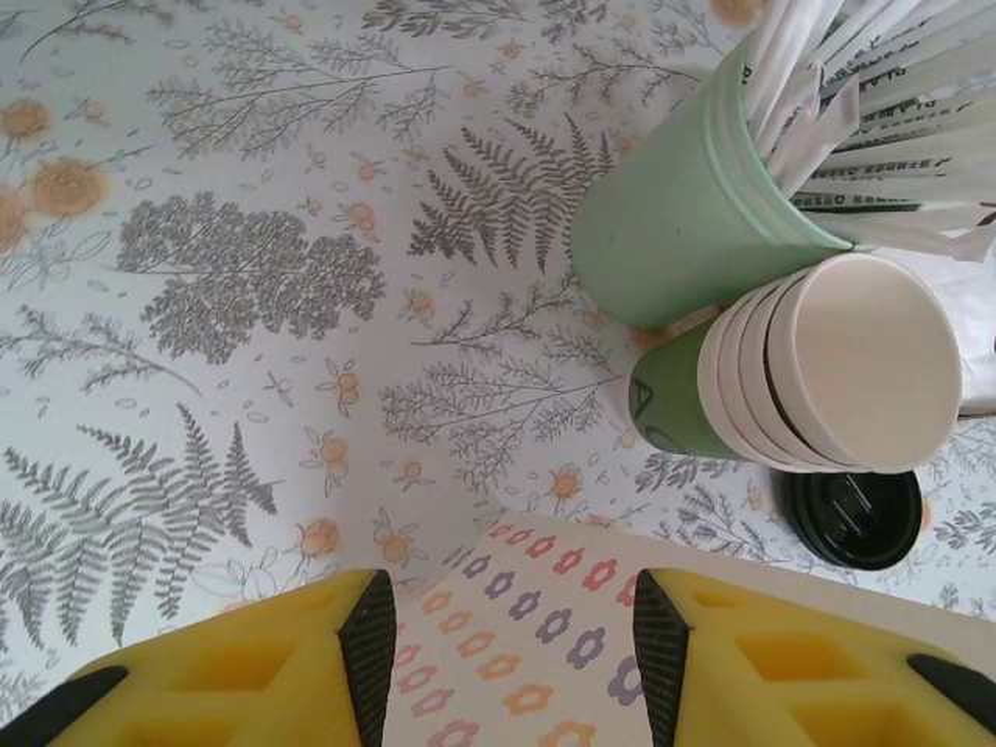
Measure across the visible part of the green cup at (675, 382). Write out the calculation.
Real size ≈ 6.0 cm
Edge pixels: (667, 343), (690, 453)
Apparent size = √((690 - 667)² + (453 - 343)²) = 112 px
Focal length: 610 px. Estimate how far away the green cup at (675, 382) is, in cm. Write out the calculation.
Distance = focal length · real size / apparent size = 610 · 6.0 / 112 = 32.7 cm
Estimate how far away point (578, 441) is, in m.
0.362
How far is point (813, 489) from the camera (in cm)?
38.2
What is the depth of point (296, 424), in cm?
31.3
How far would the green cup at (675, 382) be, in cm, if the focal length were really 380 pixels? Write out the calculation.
Distance = focal length · real size / apparent size = 380 · 6.0 / 112 = 20.4 cm
